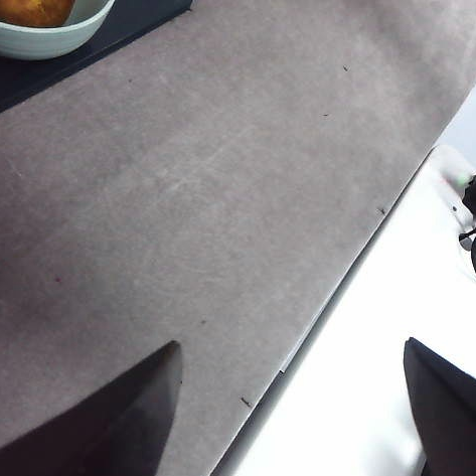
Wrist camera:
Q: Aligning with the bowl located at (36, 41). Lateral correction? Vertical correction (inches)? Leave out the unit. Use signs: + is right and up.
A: -6.0, +3.4
